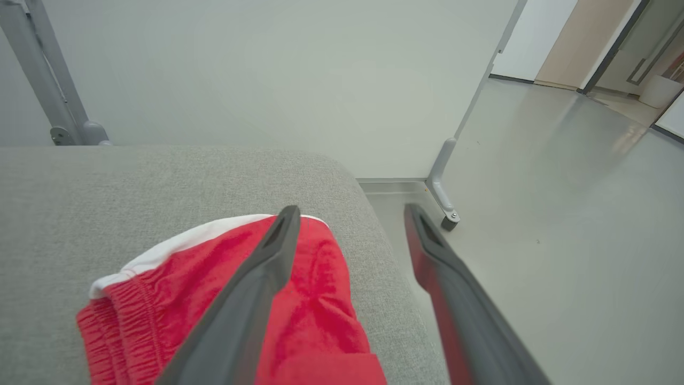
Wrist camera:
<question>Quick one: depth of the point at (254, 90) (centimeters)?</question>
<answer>60.0</answer>
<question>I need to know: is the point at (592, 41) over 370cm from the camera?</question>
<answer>No.</answer>
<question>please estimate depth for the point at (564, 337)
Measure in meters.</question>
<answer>0.626</answer>
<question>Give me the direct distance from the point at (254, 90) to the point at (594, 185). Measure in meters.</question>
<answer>1.511</answer>
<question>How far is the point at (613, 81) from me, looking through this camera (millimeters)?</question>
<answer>2574</answer>
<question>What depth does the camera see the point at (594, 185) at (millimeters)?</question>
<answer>1182</answer>
